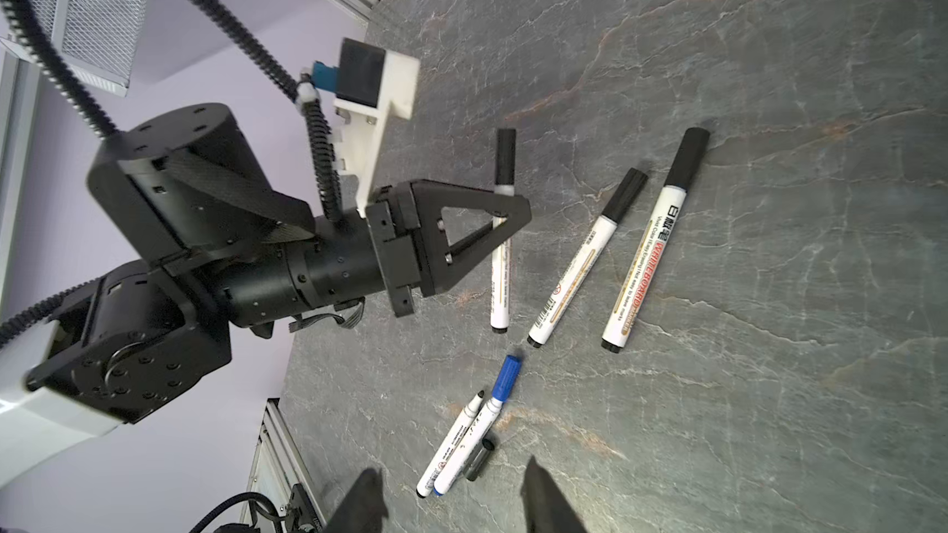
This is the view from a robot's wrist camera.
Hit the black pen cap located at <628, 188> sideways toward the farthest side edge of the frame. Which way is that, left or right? Left
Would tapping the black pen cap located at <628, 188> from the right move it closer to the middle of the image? Yes
